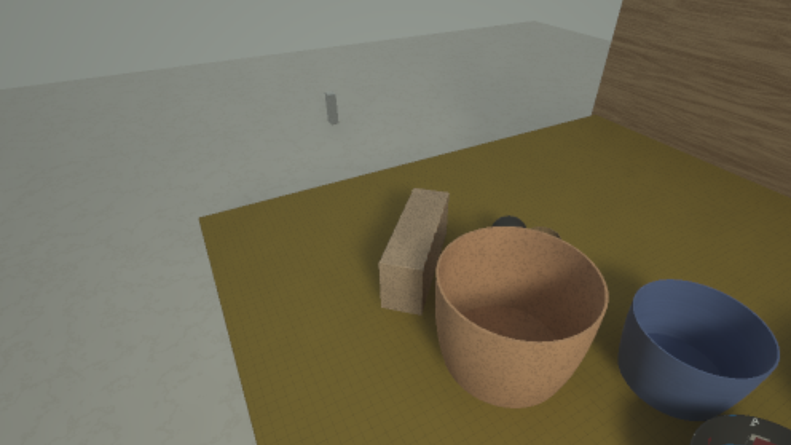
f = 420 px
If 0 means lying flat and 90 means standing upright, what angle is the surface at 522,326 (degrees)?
about 0°

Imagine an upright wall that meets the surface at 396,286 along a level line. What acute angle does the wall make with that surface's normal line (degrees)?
about 90°

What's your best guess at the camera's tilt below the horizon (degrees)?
about 36°

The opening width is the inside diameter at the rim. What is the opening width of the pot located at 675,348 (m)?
about 0.126 metres

